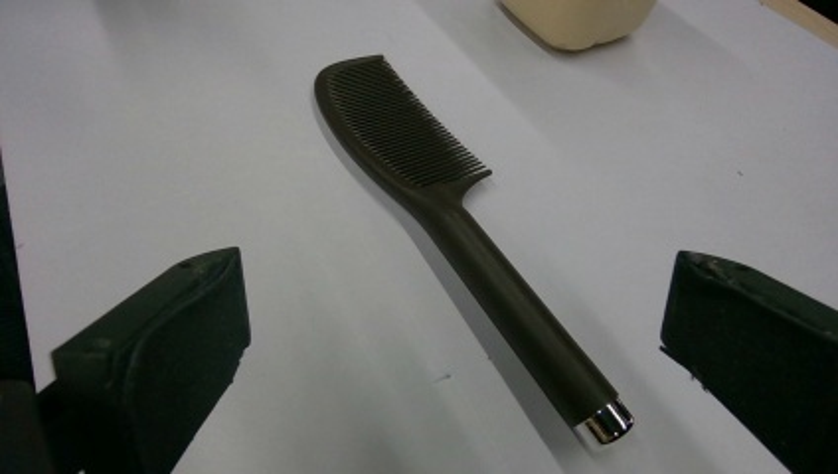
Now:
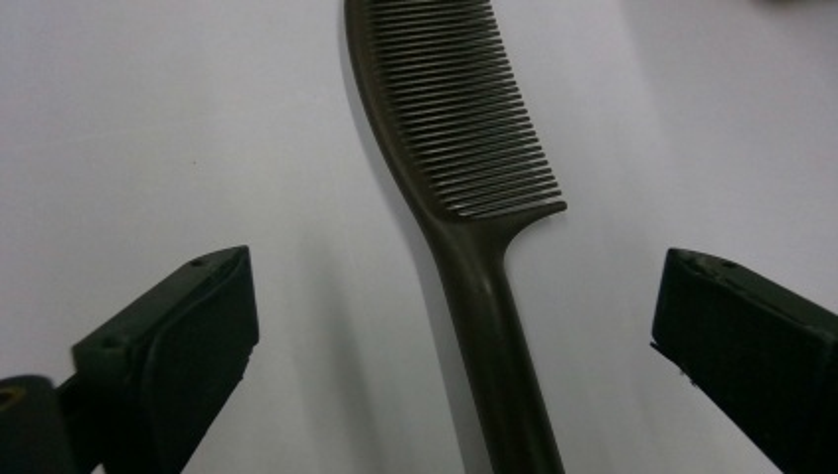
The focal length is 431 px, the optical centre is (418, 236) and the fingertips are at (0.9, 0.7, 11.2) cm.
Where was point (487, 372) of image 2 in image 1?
[475, 265]
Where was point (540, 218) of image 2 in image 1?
[478, 180]
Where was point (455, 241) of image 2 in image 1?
[424, 197]
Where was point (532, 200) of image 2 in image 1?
[468, 171]
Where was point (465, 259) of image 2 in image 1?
[435, 204]
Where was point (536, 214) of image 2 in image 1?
[475, 178]
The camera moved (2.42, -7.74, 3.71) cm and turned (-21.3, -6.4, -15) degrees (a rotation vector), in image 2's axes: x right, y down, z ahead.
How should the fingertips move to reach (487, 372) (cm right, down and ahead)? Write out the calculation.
In image 1: (475, 265)
Lens distortion: small
Without the rotation = (475, 265) rotated by (21.3, 6.4, 15) degrees = (540, 123)
Shift in y = 123 - 372 = -249 px
Pixels from centre = 123 - 236 = -113 px
Depth = (focal length * move down - pixels from centre * move ahead) / shift = (431 * (-7.74) - (-113) * 3.71) / (-249) = (-3335.94 - (-419.23)) / (-249) = -2916.71 / (-249) = 11.7 cm
Right of the camera = (x - centre x) * depth / focal length = (487 - 418) * 11.7 / 431 = 1.9 cm
Down from the camera = (y - centre y) * depth / focal length = (372 - 236) * 11.7 / 431 = 3.7 cm
From the fingertips = (right, down, depth) - fingertips = (1.9, 3.7, 11.7) - (0.9, 0.7, 11.2) = (1.0, 3.0, 0.5) cm
Would closing now pinch that exact spot? no
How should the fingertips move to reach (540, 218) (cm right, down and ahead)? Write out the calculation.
In image 1: (478, 180)
Lens distortion: small
Without the rotation = (478, 180) rotated by (21.3, 6.4, 15) degrees = (576, 26)
Shift in y = 26 - 218 = -192 px
Pixels from centre = 26 - 236 = -210 px
Depth = (focal length * move down - pixels from centre * move ahead) / shift = (431 * (-7.74) - (-210) * 3.71) / (-192) = (-3335.94 - (-779.1)) / (-192) = -2556.84 / (-192) = 13.3 cm
Right of the camera = (x - centre x) * depth / focal length = (540 - 418) * 13.3 / 431 = 3.8 cm
Down from the camera = (y - centre y) * depth / focal length = (218 - 236) * 13.3 / 431 = -0.6 cm
From the fingertips = (right, down, depth) - fingertips = (3.8, -0.6, 13.3) - (0.9, 0.7, 11.2) = (2.9, -1.3, 2.1) cm
Would closing now pinch that exact spot? no
